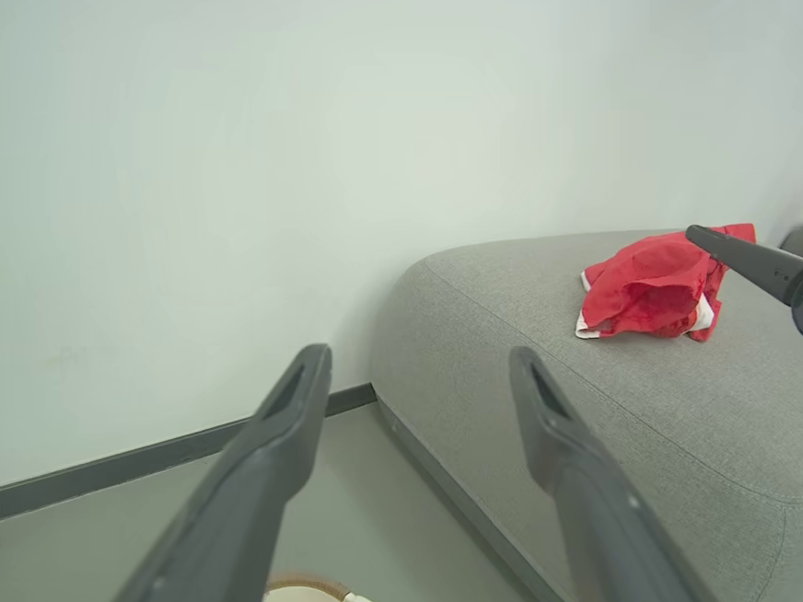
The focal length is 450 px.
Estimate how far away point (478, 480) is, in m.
0.538
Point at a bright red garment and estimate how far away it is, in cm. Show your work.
Pixel: (648, 285)
Opposite edges: (651, 333), (654, 237)
Size in pixels = sqrt((654 - 651)**2 + (333 - 237)**2) = 96 px
True size ~ 10.2 cm
Distance = focal length * true size / size in pixels = 450 * 10.2 / 96 = 47.8 cm
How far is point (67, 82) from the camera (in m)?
0.365
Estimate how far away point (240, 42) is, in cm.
41.9
